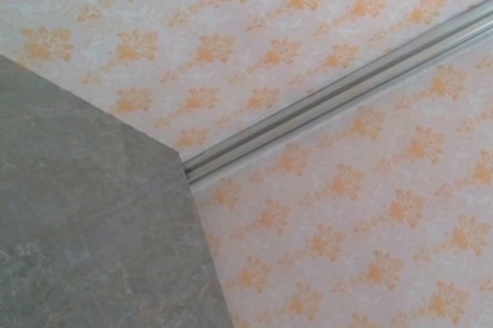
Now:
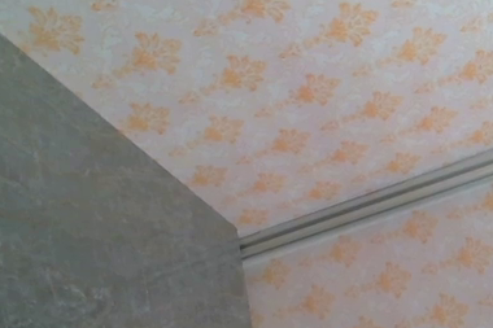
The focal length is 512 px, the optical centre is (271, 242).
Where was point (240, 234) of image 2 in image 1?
[183, 157]
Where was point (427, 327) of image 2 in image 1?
[386, 225]
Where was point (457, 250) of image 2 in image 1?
[408, 142]
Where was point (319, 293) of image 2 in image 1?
[274, 207]
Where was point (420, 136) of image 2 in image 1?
[356, 23]
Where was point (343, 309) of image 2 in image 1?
[300, 219]
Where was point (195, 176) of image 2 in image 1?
[119, 103]
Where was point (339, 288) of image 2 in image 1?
[293, 199]
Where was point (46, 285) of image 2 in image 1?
out of view
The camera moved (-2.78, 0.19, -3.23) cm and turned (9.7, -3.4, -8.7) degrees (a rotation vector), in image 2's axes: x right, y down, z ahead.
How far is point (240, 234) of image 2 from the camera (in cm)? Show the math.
Same point in image 1: (183, 157)
Lens distortion: small
Without the rotation = (183, 157) rotated by (-9.7, 3.4, 8.7) degrees = (222, 235)
Shift in x = 222 − 240 = -18 px
Pixels from centre = 222 − 271 = -49 px
Depth = (focal length × move right − pixels from centre × move ahead) ÷ shift = (512 × (-2.78) − (-49) × (-3.23)) ÷ (-18) = (-1423.36 − 158.27) ÷ (-18) = -1581.63 ÷ (-18) = 87.9 cm
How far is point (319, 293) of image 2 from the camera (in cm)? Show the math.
Same point in image 1: (274, 207)
Lens distortion: small
Without the rotation = (274, 207) rotated by (-9.7, 3.4, 8.7) degrees = (303, 297)
Shift in x = 303 − 319 = -16 px
Pixels from centre = 303 − 271 = 32 px
Depth = (focal length × move right − pixels from centre × move ahead) ÷ shift = (512 × (-2.78) − 32 × (-3.23)) ÷ (-16) = (-1423.36 − (-103.36)) ÷ (-16) = -1320 ÷ (-16) = 82.5 cm
